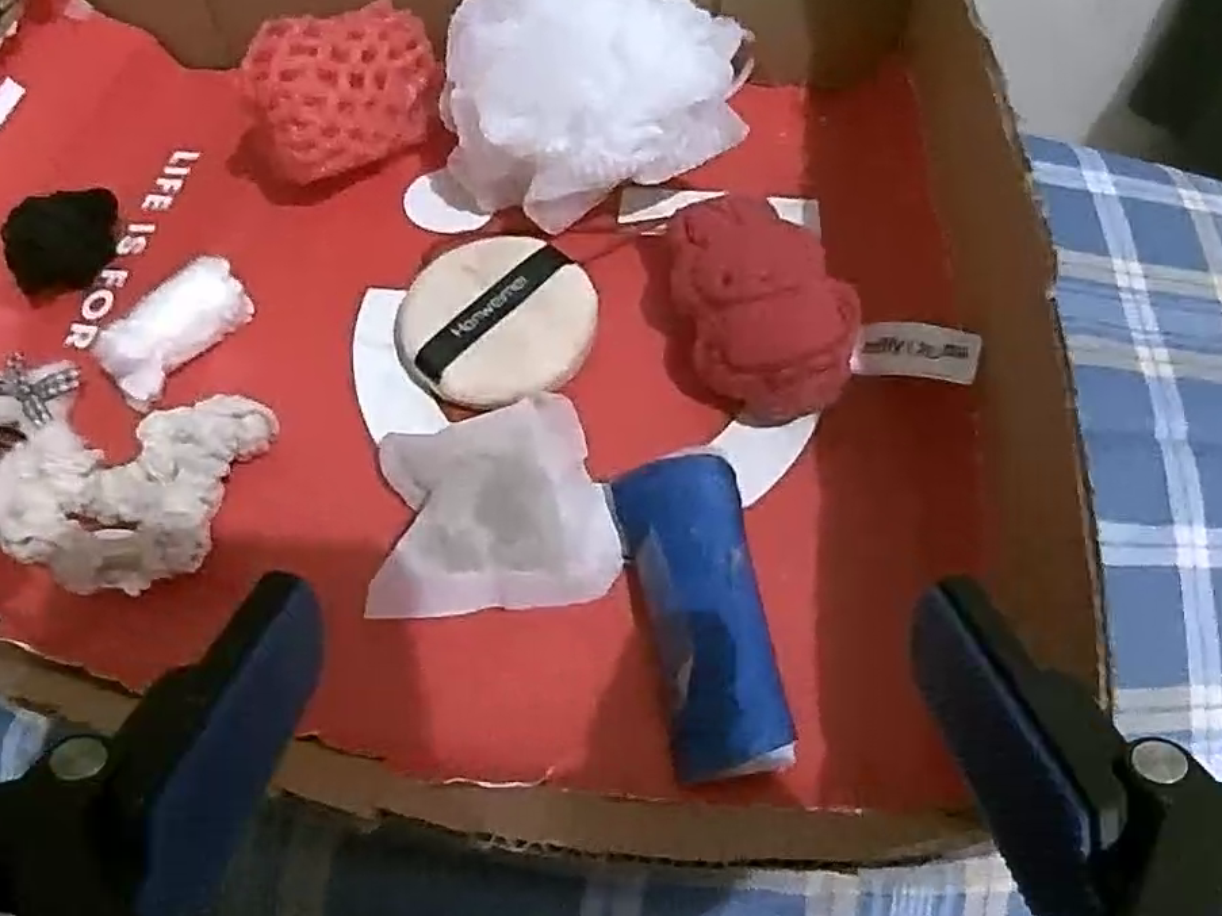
1. With respect to the picture, does the red plush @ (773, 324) head down or up to reach the blue roll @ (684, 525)?
down
2. With an aperture of 6.7cm, is the gripper too narrow for the red plush? True or false?
false
3. From this view, does the blue roll appear narrower than 1.1cm? True or false?
false
